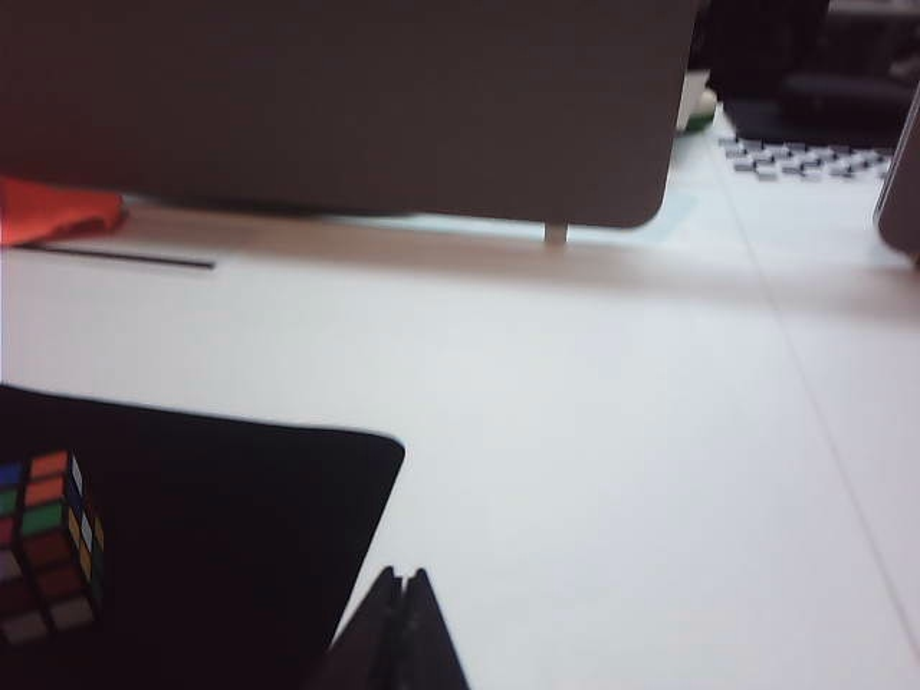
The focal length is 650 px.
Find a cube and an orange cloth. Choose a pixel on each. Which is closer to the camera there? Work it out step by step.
Cube: at (49, 518), depth ≈ 28.0 cm
Orange cloth: at (36, 212), depth ≈ 69.6 cm
Compare the depths: 28.0 < 69.6
Answer: cube
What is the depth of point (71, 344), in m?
0.513
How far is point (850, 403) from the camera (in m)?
0.464
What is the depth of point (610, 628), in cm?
31.0
